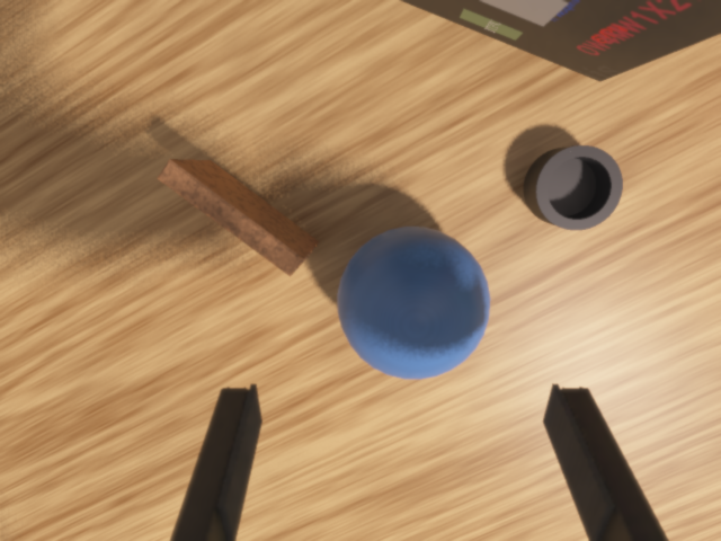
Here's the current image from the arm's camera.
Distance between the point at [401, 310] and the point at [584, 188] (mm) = 97
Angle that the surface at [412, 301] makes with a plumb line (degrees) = 74
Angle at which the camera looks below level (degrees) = 78
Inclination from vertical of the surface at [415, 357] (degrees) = 66
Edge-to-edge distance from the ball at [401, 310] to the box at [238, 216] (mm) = 15
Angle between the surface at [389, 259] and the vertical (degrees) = 40
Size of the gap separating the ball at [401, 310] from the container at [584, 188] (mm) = 31
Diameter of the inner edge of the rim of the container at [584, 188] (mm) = 23
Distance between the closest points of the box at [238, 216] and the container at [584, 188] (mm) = 87
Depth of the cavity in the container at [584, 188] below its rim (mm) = 14
